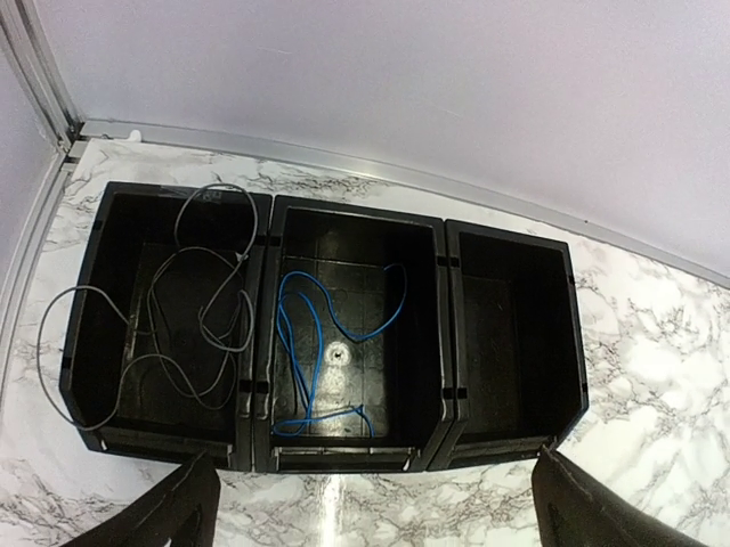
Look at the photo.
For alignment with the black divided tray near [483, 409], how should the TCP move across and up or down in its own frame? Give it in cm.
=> Right by 9.5 cm, down by 14.4 cm
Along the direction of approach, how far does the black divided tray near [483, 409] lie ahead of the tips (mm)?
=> 176 mm
